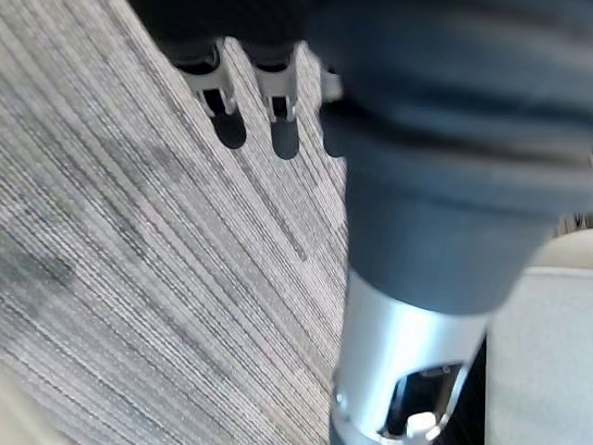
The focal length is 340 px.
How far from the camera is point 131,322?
360 mm

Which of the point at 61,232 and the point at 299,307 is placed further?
the point at 299,307

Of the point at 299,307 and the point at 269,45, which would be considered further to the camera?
the point at 299,307

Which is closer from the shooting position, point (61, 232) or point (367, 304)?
point (367, 304)

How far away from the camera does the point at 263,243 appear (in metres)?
0.463

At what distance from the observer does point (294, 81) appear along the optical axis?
0.152m

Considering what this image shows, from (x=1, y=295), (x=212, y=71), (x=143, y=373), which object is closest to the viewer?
(x=212, y=71)

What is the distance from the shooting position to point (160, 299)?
14.94 inches

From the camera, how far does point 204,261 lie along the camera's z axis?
412 millimetres

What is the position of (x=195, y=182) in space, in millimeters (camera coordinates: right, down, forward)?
(-116, -45, 404)

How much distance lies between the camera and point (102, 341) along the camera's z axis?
1.127 ft

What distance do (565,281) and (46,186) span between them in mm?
708

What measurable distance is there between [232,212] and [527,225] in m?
0.391

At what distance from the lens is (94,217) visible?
13.45 inches

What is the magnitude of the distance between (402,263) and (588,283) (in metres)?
0.625

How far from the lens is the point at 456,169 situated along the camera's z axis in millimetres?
58

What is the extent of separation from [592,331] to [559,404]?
12.8 cm

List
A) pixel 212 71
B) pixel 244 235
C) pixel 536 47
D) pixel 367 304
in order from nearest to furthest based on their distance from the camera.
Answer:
pixel 536 47, pixel 367 304, pixel 212 71, pixel 244 235

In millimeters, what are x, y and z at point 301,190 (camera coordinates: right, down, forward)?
(8, -46, 505)

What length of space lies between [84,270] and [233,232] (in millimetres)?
161

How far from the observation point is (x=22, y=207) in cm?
30.9

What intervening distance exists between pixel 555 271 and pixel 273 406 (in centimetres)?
50.9

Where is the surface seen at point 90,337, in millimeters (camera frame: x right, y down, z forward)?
(-200, 113, 338)
